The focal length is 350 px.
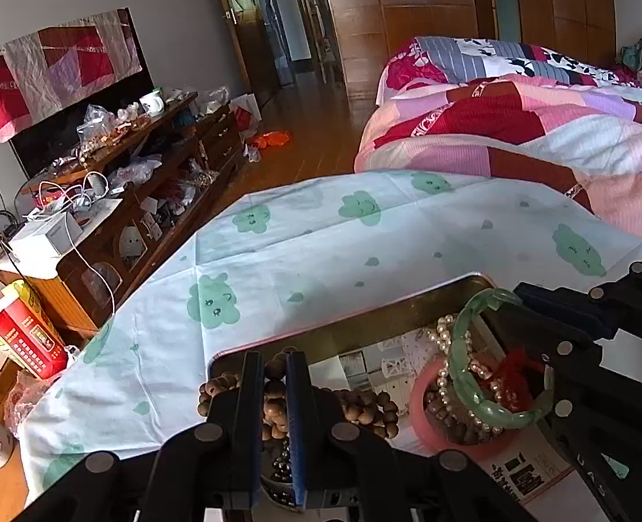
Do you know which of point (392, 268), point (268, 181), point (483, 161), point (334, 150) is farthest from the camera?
point (334, 150)

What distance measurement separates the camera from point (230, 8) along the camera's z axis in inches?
95.52

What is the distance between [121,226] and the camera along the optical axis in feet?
3.584

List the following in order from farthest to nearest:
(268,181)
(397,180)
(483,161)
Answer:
(268,181) → (483,161) → (397,180)

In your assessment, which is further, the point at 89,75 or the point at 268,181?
the point at 268,181

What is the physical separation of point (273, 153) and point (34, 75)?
4.943 feet

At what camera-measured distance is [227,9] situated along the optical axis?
7.917 feet

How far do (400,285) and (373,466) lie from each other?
0.243m

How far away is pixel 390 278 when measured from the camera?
31.0 centimetres

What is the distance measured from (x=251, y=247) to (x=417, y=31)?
9.517 ft

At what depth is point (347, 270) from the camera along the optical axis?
322 millimetres

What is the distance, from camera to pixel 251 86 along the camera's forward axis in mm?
2905

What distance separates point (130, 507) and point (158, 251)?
137.2cm

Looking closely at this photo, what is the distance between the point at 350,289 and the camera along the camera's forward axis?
12.07 inches

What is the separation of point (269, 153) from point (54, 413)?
7.035 ft

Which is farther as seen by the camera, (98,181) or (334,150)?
(334,150)

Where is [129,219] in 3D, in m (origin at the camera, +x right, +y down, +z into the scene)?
(-0.690, -0.158, 1.140)

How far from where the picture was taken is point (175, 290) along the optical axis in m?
0.322

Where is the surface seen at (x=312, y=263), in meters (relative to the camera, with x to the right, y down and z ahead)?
(-0.007, 0.003, 0.333)

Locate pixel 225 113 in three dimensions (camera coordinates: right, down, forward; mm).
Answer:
(-520, -841, 1821)

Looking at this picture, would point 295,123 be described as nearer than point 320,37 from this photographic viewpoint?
Yes

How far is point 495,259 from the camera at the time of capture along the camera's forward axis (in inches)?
11.94

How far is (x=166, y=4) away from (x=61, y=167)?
5.019ft
